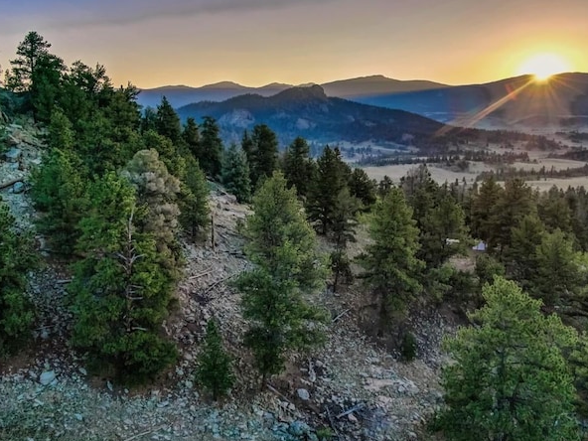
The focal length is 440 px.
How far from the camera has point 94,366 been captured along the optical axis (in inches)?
692

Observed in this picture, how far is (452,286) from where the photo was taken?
3353 cm

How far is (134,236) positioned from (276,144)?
41020 millimetres

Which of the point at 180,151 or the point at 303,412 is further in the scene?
the point at 180,151

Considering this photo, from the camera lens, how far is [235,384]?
1993cm

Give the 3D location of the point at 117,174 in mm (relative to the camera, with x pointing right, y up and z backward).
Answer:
(-9255, 2425, -22812)

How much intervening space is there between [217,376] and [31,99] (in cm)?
4142

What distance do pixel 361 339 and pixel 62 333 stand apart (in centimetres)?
1691

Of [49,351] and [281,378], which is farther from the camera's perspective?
[281,378]

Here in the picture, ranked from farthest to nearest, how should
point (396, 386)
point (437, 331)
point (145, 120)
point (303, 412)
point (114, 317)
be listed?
point (145, 120) → point (437, 331) → point (396, 386) → point (303, 412) → point (114, 317)

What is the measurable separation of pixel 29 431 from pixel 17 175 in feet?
71.0

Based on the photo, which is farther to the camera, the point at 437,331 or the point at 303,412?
the point at 437,331

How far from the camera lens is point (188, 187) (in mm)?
29096

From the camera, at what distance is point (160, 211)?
19627mm

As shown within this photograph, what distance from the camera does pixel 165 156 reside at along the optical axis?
2977cm

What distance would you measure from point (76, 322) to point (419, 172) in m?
70.6

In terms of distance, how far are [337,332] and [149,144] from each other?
55.3ft

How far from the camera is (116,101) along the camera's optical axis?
31.8 meters

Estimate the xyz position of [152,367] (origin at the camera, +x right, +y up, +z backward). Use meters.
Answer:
(-5.71, -5.91, -17.65)

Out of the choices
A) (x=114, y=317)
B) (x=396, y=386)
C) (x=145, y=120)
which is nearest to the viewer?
(x=114, y=317)

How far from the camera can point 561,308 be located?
31.9 metres

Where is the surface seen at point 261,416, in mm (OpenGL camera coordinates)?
(-1384, -8407, -18811)

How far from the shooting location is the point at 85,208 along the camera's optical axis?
20319 mm
